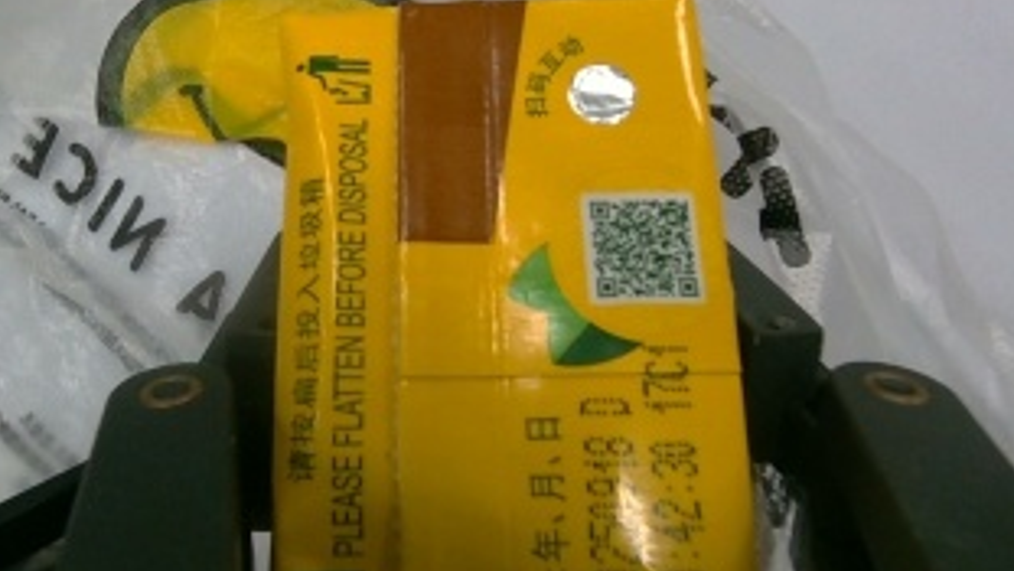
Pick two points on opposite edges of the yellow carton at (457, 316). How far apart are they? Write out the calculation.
True span ≈ 4.5 cm
Edges: (282, 316), (731, 316)
Apparent span = 731 − 282 = 449 px
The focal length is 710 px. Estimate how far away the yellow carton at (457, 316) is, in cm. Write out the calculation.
Depth = focal length × true span / apparent span = 710 × 4.5 / 449 = 7.1 cm
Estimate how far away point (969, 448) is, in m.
0.06
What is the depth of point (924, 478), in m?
0.06
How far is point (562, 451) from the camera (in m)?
0.07
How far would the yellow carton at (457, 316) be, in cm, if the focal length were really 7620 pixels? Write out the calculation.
Depth = focal length × true span / apparent span = 7620 × 4.5 / 449 = 76.4 cm
